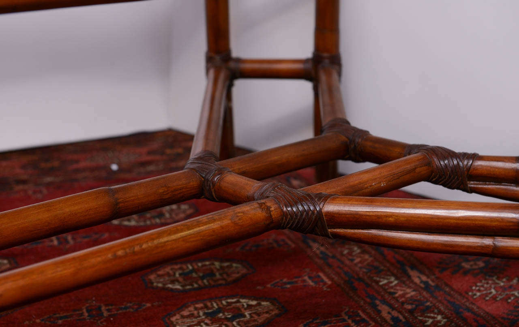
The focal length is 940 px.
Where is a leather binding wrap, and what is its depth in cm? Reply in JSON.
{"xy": [297, 208], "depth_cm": 88.5}
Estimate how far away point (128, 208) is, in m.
0.951
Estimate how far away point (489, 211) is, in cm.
83.4
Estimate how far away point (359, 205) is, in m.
0.872
